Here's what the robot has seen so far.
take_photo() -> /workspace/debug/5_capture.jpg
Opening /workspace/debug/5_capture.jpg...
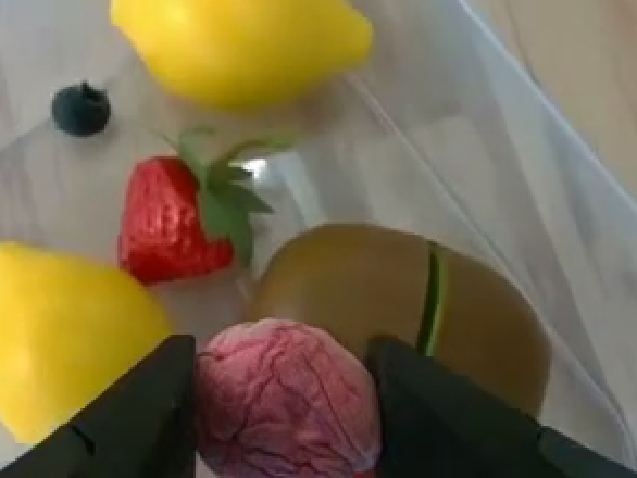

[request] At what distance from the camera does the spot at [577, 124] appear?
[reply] approximately 20.0 centimetres
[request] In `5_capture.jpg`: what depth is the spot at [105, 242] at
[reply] approximately 18.2 centimetres
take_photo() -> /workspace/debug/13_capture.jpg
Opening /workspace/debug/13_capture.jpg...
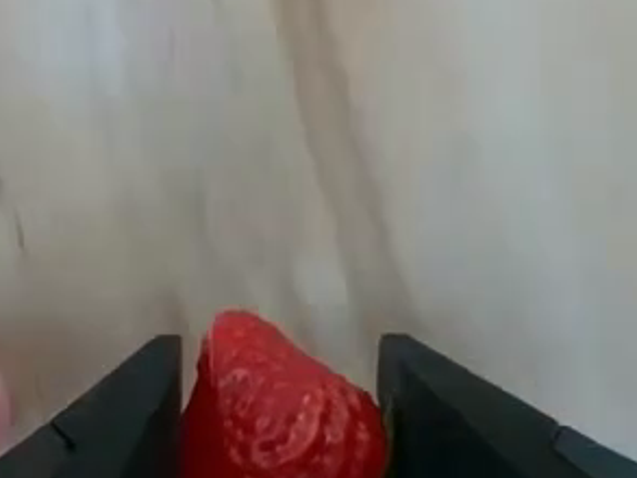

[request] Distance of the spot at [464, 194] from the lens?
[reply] approximately 13.8 centimetres
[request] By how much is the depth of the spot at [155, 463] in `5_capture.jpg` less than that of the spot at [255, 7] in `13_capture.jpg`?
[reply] 6.3 centimetres
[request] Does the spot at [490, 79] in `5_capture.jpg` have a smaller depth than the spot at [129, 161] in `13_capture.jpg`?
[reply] no
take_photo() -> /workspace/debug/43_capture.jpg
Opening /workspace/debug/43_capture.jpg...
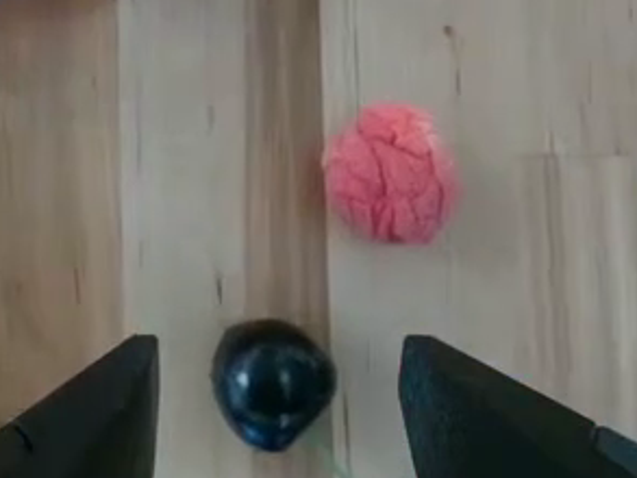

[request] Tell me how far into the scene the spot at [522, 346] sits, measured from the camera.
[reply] approximately 16.3 centimetres
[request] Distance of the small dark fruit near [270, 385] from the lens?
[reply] approximately 13.2 centimetres
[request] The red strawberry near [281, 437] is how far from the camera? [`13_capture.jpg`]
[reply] approximately 8.9 centimetres
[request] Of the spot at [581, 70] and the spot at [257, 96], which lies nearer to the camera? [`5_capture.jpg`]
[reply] the spot at [257, 96]
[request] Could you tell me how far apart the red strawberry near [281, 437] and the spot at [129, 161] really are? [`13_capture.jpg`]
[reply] approximately 5.9 centimetres
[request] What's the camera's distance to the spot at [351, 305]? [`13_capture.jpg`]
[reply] approximately 13.2 centimetres
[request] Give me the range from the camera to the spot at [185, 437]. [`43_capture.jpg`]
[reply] approximately 14.0 centimetres
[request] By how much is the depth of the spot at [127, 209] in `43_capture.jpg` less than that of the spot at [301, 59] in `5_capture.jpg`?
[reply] 2.6 centimetres
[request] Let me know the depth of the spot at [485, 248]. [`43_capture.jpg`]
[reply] approximately 16.1 centimetres
